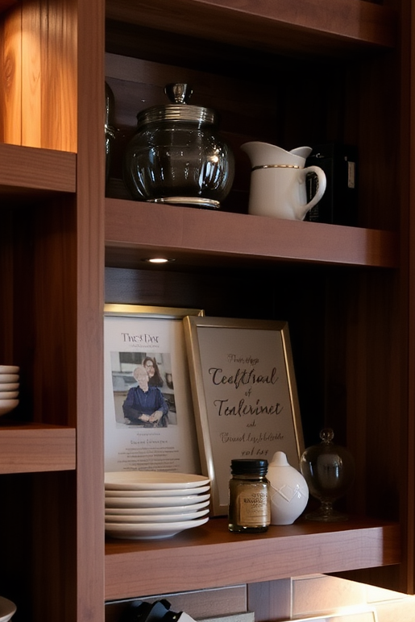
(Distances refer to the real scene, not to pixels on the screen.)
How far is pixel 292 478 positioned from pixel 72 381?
461 mm

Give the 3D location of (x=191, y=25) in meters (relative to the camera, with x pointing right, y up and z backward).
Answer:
(-0.03, 0.43, -1.53)

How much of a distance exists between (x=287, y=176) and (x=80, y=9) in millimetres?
446

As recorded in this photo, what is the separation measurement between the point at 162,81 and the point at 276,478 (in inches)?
27.6

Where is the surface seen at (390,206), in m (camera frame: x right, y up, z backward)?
(0.29, 0.17, -1.60)

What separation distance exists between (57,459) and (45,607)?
23cm

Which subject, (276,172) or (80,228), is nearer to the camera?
(80,228)

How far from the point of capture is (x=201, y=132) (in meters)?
1.47

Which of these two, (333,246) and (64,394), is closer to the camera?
(64,394)

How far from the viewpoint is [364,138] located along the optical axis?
5.47 ft

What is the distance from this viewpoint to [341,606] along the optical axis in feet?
5.82

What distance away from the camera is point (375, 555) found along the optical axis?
1518 millimetres

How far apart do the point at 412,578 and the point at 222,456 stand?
0.36 meters

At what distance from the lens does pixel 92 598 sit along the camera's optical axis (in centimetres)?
122

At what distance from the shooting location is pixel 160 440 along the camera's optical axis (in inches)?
62.7

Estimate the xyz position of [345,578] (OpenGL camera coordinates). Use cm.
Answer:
(23, -45, -164)

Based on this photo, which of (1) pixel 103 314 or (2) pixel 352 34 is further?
(2) pixel 352 34

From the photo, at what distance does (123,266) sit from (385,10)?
0.58m

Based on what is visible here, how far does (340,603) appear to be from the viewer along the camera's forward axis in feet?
5.82

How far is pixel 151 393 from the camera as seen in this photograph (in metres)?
1.60

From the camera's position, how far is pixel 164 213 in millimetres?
1349
